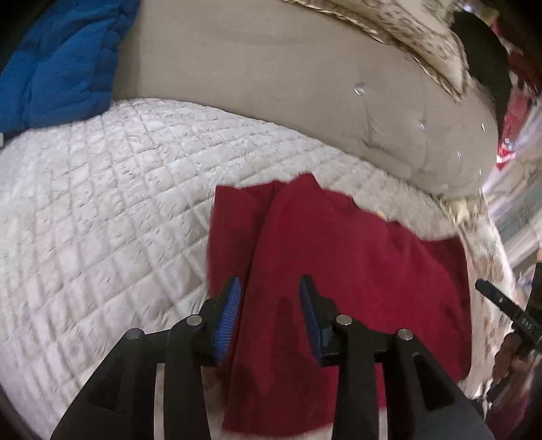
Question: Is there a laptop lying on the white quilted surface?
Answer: No, there is no laptop on it.

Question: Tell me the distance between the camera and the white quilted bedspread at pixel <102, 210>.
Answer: 16.0 cm

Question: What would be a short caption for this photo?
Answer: Black gripper over dark red fabric on a bed

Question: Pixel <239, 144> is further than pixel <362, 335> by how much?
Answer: 21.0 cm

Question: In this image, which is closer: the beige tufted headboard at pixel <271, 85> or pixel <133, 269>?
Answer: pixel <133, 269>

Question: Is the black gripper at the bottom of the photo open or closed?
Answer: The gripper is open, with a gap between its two fingertips.

